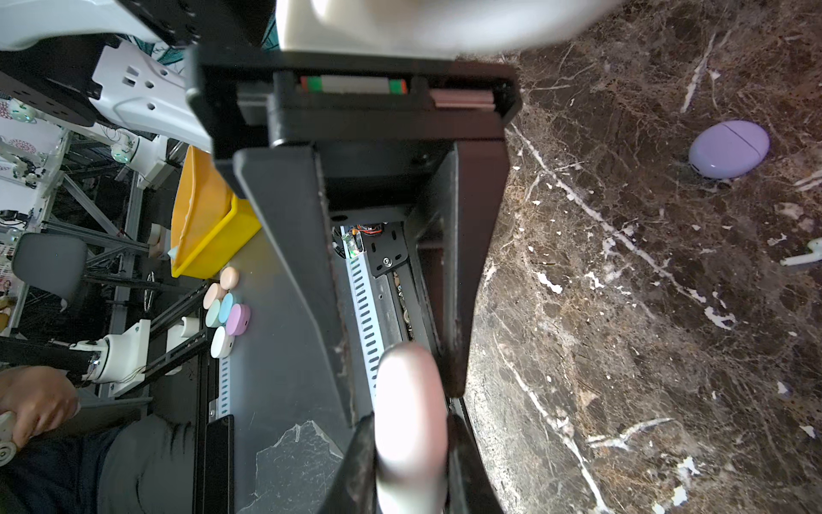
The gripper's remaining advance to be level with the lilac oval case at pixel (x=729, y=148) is 21.0 centimetres.
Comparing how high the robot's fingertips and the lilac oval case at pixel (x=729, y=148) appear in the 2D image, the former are lower.
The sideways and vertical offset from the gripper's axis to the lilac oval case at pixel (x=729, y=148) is 29.1 centimetres to the right and 6.0 centimetres up.
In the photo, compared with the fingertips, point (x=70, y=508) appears lower.
